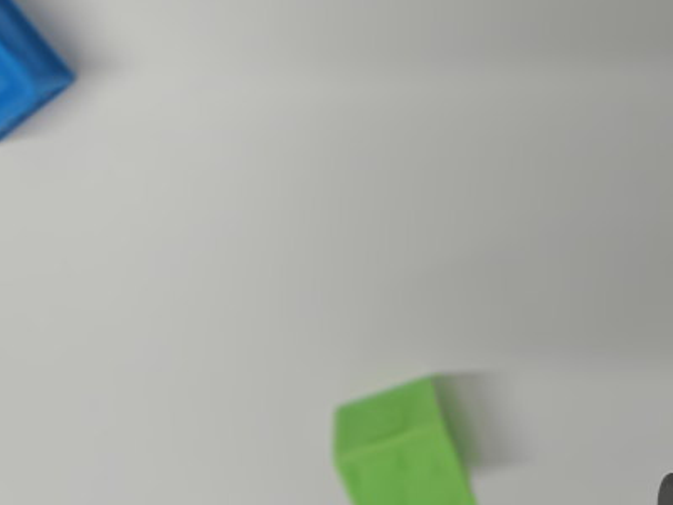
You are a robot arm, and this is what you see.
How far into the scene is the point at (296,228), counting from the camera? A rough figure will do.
41 cm
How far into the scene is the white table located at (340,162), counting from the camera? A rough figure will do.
41 cm
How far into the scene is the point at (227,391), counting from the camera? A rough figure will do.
44 cm
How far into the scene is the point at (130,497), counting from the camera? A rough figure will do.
46 cm
